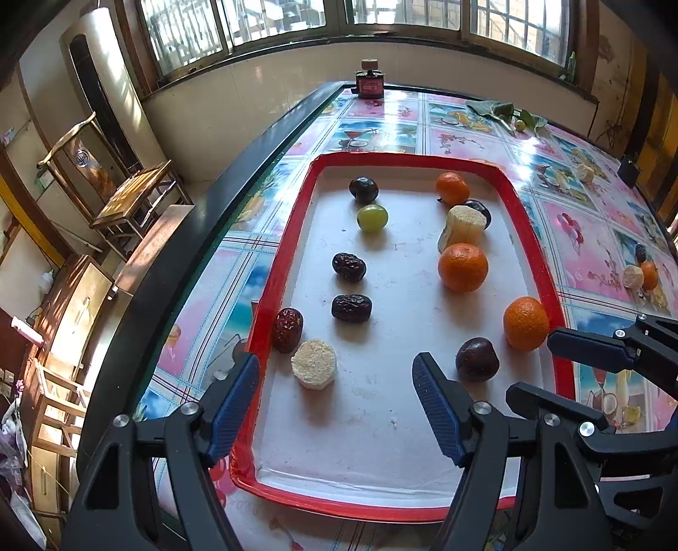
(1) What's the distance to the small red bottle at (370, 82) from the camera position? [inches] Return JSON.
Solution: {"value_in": 15.7}
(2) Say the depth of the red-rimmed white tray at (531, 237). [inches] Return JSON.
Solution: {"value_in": 6.7}
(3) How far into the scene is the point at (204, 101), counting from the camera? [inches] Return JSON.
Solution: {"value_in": 43.2}
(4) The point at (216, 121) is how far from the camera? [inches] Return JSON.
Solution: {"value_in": 48.4}
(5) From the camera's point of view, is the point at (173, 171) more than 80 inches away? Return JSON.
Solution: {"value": false}
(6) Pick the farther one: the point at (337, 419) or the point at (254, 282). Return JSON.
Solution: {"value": "point at (254, 282)"}
